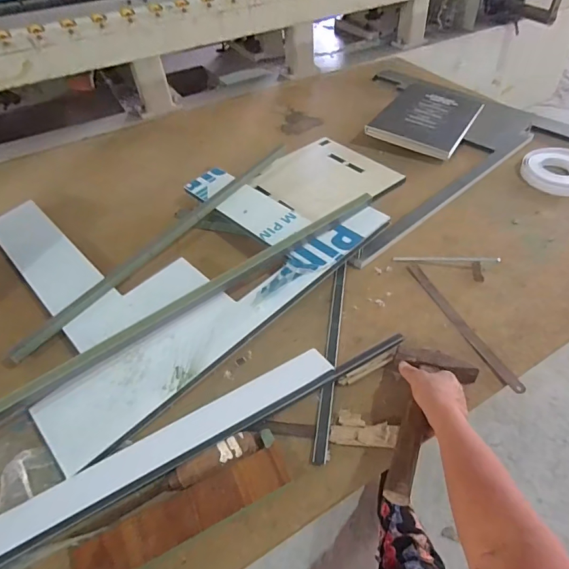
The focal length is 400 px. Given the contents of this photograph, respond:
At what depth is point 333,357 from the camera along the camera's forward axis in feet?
2.132

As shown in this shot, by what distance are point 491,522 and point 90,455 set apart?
50.8 cm

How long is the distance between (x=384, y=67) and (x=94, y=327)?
4.396ft

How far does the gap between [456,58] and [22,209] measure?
1789mm

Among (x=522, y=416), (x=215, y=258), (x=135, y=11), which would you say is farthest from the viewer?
(x=522, y=416)

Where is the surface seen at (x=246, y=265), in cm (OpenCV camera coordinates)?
(-6.5, -3.1, 72.1)

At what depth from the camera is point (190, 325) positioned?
67.2 centimetres

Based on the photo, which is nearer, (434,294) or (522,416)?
(434,294)

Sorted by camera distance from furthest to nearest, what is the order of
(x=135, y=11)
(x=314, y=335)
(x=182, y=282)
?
(x=135, y=11), (x=182, y=282), (x=314, y=335)

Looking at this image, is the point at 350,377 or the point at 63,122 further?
the point at 63,122

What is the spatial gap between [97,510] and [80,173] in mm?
949

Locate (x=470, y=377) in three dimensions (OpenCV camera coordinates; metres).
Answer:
(0.292, 0.145, 0.599)

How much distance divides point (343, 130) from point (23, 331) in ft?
3.071

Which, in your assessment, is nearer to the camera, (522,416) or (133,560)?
(133,560)

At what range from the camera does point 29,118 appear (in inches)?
54.56

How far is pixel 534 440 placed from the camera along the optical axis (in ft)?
3.554

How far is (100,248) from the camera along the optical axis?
906 millimetres

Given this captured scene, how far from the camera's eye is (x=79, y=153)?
1.267 m

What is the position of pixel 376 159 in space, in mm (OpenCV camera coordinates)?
(246, -326, 1066)

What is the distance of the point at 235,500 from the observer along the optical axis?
0.503m

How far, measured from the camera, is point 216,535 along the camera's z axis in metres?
0.484

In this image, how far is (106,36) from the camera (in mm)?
949

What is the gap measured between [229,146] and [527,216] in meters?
0.804
